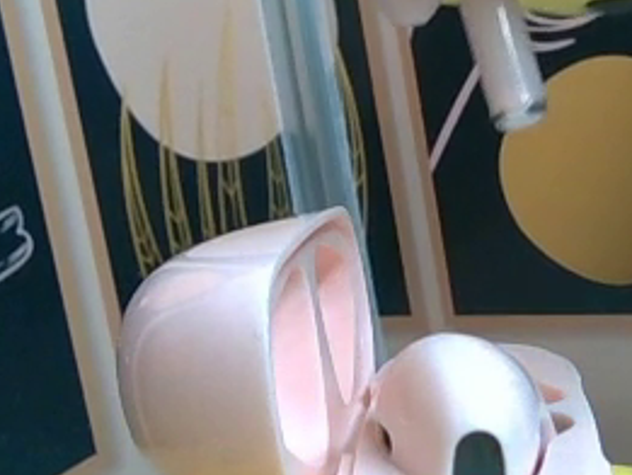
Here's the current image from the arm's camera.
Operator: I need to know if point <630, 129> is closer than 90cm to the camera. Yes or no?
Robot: Yes.
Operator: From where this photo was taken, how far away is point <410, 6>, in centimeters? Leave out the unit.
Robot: 11
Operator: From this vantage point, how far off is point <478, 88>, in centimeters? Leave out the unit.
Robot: 76
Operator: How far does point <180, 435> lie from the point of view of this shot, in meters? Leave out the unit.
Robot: 0.08
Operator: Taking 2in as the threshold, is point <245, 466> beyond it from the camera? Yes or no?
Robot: Yes.
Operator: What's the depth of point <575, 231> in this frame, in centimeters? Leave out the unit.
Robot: 74
